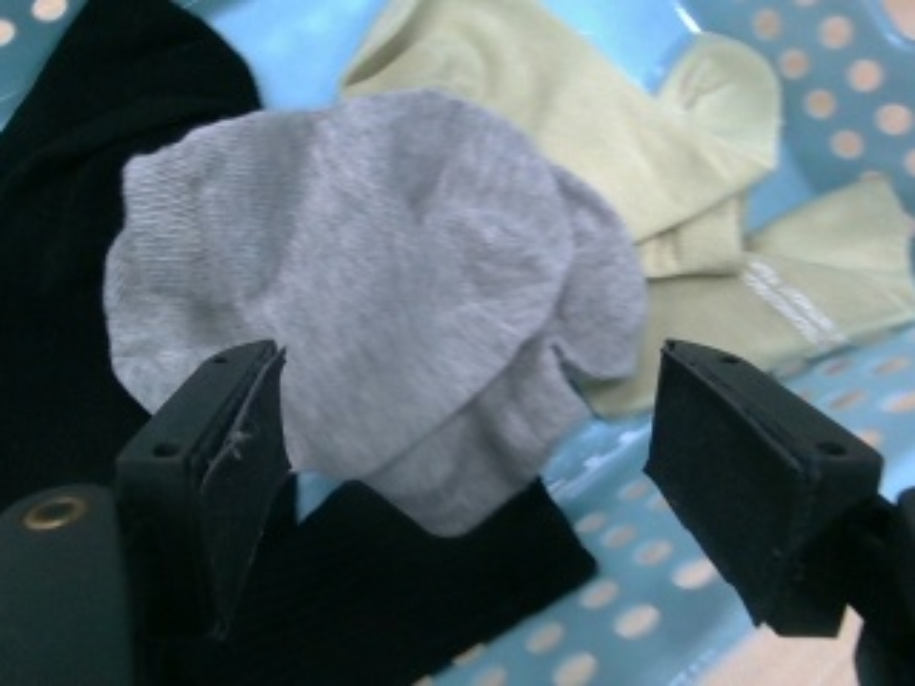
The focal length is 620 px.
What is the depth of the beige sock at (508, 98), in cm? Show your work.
Real span ≈ 12.3 cm
Endpoints: (361, 54), (761, 174)
Apparent span = √((761 - 361)² + (174 - 54)²) = 418 px
Depth = focal length · real span / apparent span = 620 · 12.3 / 418 = 18.2 cm
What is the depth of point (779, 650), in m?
0.191
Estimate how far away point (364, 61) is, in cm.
18.5
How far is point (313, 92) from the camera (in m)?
0.190
